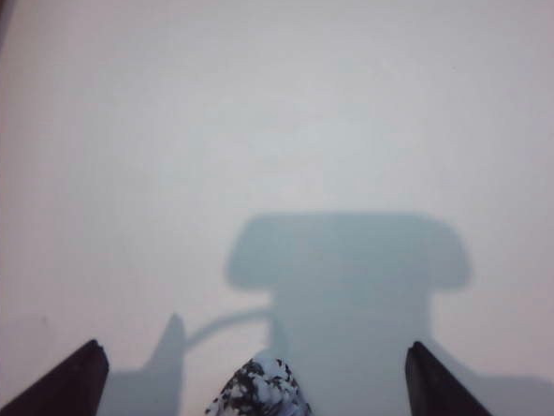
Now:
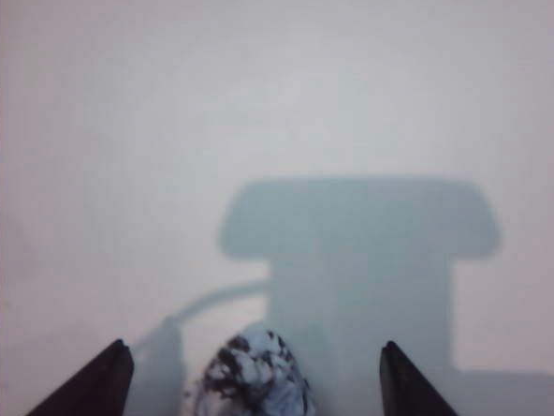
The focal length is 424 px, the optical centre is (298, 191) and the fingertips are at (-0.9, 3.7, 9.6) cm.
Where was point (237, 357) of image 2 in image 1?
[253, 379]
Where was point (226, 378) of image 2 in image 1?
[244, 397]
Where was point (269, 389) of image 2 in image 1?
[278, 409]
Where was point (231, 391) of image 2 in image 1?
[248, 408]
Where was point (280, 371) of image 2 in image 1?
[287, 394]
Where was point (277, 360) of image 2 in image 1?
[285, 384]
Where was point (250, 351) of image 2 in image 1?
[264, 375]
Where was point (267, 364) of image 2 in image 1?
[277, 387]
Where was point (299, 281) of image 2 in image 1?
[298, 311]
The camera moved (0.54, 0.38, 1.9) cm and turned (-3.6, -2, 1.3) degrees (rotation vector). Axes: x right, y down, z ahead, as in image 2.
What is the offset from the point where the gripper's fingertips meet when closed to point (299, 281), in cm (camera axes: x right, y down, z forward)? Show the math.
In image 1: (298, 311)
Lens distortion: small
With the camera's turn undone = (298, 311) rotated by (3.6, 2, -1.3) degrees = (315, 283)
Shift in x = 315 - 299 = 16 px
Pixels from centre = 315 - 298 = 17 px
Depth = (focal length · move right - pixels from centre · move ahead) / shift = (424 · 0.54 - 17 · 1.9) / 16 = (228.96 - 32.3) / 16 = 196.66 / 16 = 12.3 cm
Right of the camera = (x - centre x) · depth / focal length = (299 - 298) · 12.3 / 424 = 0.0 cm
Down from the camera = (y - centre y) · depth / focal length = (281 - 191) · 12.3 / 424 = 2.6 cm
Offset = (right, down, depth) - fingertips = (0.0, 2.6, 12.3) - (-0.9, 3.7, 9.6) = (0.9, -1.1, 2.7) cm
Between the fingers? no
